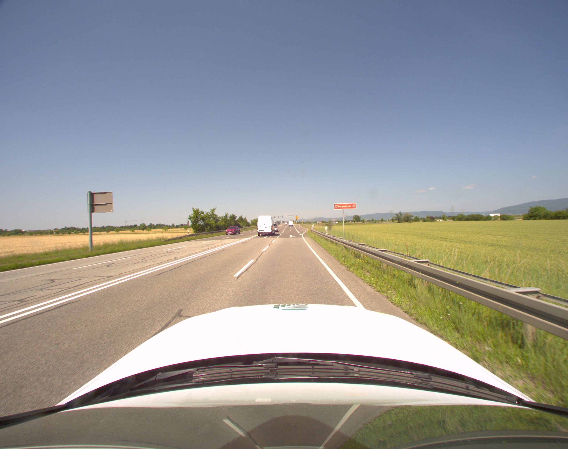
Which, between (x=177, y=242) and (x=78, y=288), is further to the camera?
(x=177, y=242)

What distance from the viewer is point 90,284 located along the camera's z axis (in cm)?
571

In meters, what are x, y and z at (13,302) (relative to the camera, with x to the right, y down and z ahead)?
(-5.84, 1.65, 4.52)

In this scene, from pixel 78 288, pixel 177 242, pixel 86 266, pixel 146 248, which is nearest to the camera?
pixel 78 288

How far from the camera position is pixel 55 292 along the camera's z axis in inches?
199

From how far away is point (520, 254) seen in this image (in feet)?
39.0

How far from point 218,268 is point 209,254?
391 cm

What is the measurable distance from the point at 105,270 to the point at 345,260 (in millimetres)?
8819

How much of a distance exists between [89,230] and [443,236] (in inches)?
1494

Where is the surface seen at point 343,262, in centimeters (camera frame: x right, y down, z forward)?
(210, 149, 810)

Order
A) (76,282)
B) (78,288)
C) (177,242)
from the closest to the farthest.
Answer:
(78,288) < (76,282) < (177,242)

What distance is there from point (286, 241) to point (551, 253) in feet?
55.7

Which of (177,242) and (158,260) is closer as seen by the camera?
(158,260)

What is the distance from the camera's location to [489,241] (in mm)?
20173

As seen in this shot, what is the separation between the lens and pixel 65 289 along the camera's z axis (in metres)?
5.31

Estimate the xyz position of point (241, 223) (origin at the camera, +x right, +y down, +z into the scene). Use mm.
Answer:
(-16455, -74, 74805)

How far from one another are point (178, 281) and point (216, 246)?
9.80 m

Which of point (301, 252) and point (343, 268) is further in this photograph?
point (301, 252)

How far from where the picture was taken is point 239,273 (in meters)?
6.69

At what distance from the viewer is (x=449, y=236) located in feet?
87.6

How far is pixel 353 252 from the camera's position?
9147 mm

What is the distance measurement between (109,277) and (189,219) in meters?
37.7

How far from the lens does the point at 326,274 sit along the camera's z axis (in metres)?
6.50
